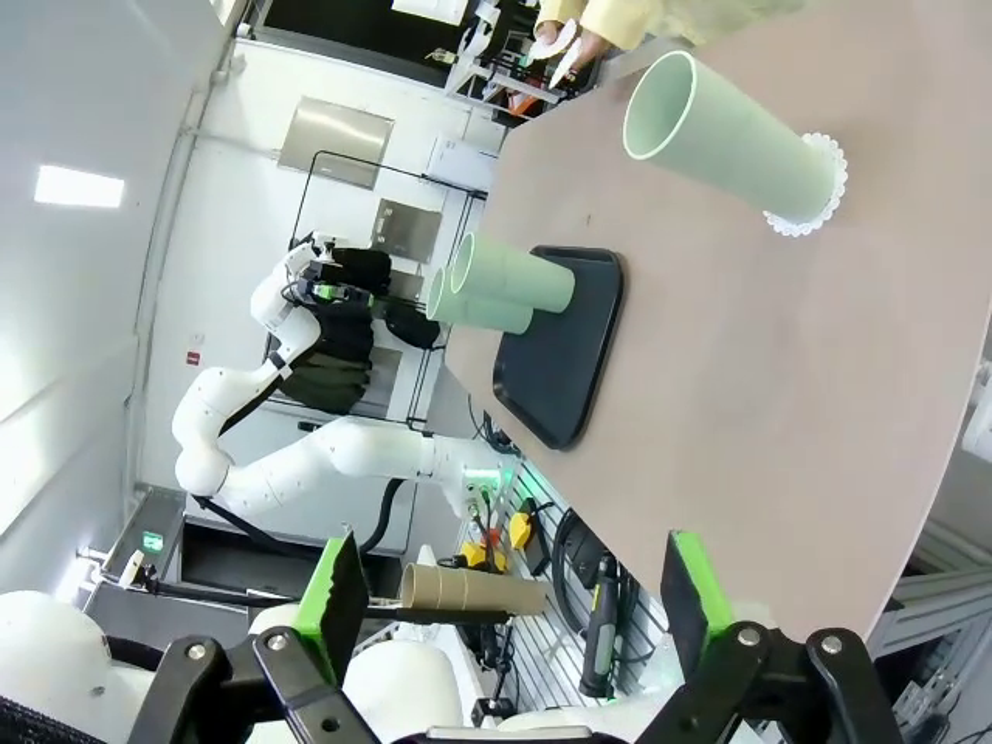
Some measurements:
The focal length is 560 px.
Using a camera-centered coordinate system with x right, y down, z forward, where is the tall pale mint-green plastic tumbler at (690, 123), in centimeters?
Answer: (12.2, -17.3, 31.6)
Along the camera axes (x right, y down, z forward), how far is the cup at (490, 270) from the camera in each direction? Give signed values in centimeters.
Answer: (-1.0, -16.2, 71.7)
